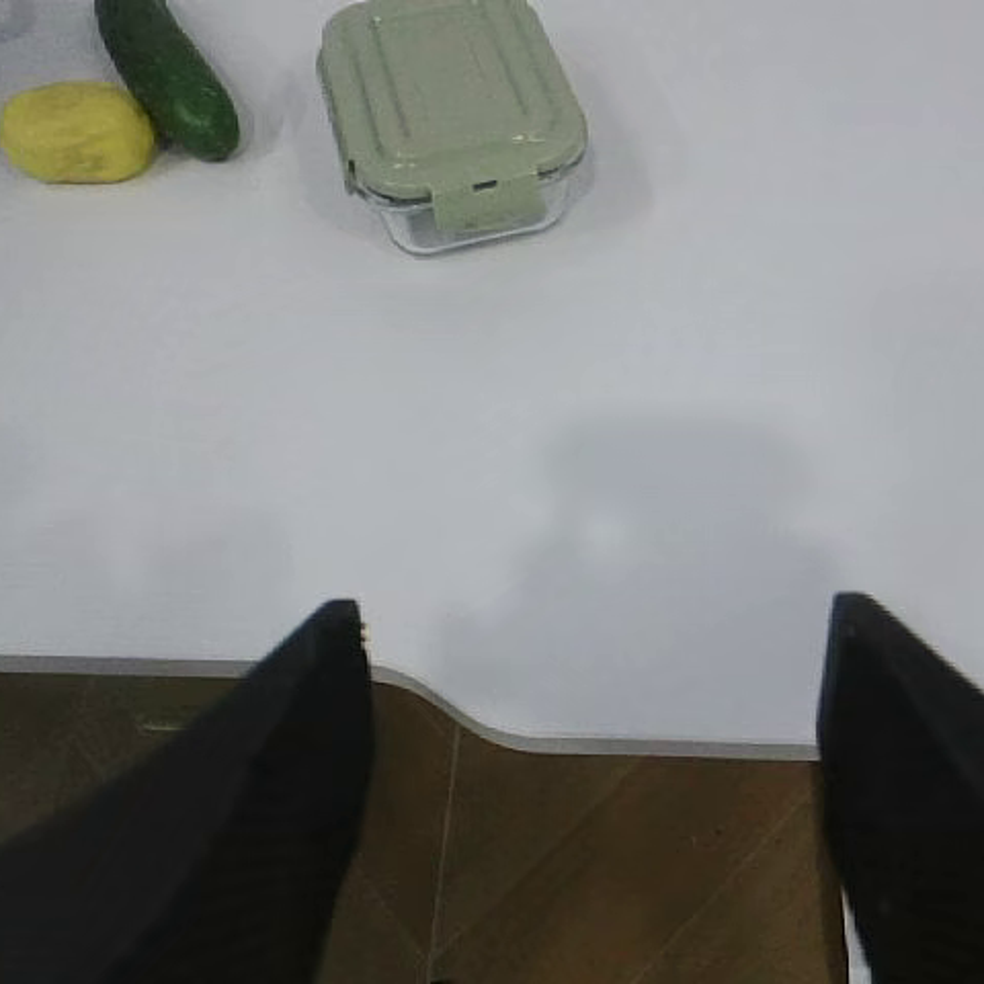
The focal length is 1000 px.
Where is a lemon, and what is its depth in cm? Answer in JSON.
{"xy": [76, 130], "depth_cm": 47.2}
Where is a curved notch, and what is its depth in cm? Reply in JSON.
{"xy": [490, 728], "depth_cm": 34.2}
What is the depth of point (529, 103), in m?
0.440
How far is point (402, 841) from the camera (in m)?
1.083
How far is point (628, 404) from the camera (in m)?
0.416
